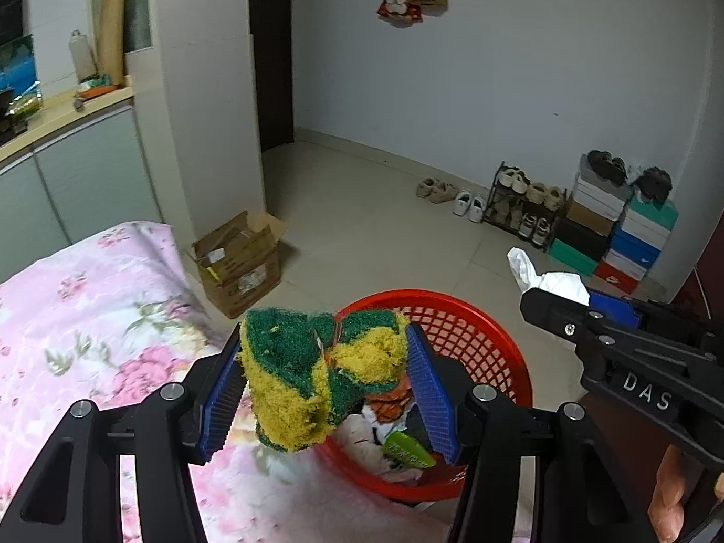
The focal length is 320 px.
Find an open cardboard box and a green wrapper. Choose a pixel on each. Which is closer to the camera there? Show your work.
Open cardboard box: pixel (242, 259), depth ≈ 103.4 cm
Green wrapper: pixel (408, 451), depth ≈ 27.2 cm
Comparison: 27.2 < 103.4
Closer: green wrapper
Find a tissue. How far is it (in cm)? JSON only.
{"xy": [546, 280], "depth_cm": 14.2}
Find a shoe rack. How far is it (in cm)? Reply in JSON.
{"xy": [526, 207], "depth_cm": 140.1}
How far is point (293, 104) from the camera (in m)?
2.274
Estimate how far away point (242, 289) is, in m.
1.082
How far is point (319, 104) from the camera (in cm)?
215.4
